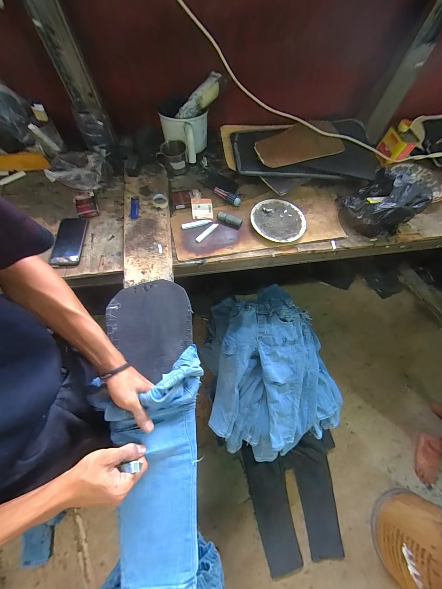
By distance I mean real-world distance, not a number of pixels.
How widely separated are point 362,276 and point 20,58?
1779 millimetres

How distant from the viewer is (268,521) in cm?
102.5

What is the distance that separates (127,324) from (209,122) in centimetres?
83.9

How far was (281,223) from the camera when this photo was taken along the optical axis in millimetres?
692

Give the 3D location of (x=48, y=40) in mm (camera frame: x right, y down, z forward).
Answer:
(-429, -631, 540)

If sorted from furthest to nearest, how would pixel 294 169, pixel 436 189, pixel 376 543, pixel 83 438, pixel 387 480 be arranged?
1. pixel 387 480
2. pixel 376 543
3. pixel 436 189
4. pixel 294 169
5. pixel 83 438

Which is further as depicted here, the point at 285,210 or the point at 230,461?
the point at 230,461

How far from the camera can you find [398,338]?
137.9 cm

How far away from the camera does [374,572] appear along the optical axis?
959 mm

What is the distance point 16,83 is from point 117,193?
37.1 centimetres

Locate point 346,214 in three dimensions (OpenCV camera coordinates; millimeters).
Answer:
(407, -259, 703)

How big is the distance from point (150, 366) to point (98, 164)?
62.0 centimetres

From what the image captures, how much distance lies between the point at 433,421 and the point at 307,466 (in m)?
0.753

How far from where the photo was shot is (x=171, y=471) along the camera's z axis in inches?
15.64

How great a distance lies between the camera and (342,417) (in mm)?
1212

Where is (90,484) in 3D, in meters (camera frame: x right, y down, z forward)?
(-0.190, 0.277, 0.317)

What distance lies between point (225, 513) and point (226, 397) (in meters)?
0.690

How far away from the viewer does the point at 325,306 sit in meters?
1.414

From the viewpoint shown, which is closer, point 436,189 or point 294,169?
point 294,169

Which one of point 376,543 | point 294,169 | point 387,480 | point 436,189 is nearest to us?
point 294,169

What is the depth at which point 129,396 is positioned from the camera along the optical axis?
0.371 metres

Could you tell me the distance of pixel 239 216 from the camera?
2.274 feet
